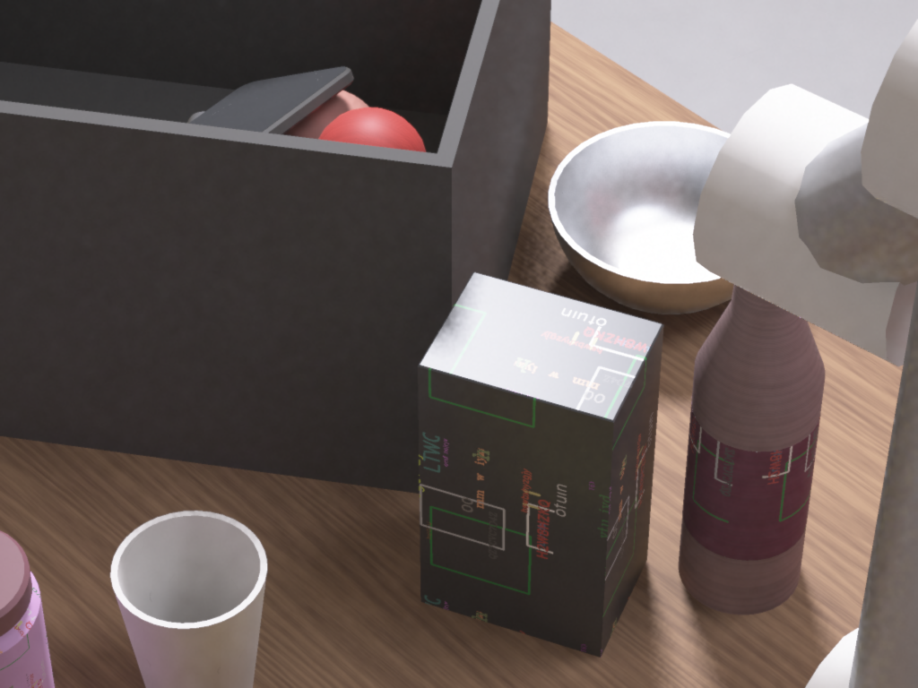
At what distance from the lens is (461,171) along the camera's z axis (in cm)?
132.7

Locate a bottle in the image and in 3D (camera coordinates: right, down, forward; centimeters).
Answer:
[750, 457], at (13.4, 5.2, 131.6)

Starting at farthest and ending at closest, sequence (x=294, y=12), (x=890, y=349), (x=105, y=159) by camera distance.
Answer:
(x=294, y=12) > (x=105, y=159) > (x=890, y=349)

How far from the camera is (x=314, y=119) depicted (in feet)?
4.994

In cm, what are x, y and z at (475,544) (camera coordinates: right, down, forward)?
(0.8, 9.4, 135.2)

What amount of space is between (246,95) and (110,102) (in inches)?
6.12

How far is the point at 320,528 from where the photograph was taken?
1.433 meters

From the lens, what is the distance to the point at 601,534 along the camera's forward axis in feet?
4.308

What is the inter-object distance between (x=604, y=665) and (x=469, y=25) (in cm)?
41.4

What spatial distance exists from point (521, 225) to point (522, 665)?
1.027 feet

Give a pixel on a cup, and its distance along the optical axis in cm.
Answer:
(188, 589), 135.2 cm

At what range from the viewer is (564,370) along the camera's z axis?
4.207ft

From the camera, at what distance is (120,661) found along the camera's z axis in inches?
54.01

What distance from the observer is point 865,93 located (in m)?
2.705

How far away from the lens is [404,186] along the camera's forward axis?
130.7 centimetres

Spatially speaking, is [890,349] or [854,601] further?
[854,601]

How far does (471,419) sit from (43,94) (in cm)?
48.5

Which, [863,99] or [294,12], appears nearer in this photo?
[294,12]

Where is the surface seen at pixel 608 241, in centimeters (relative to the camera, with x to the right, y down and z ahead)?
(8.2, -5.6, 157.6)
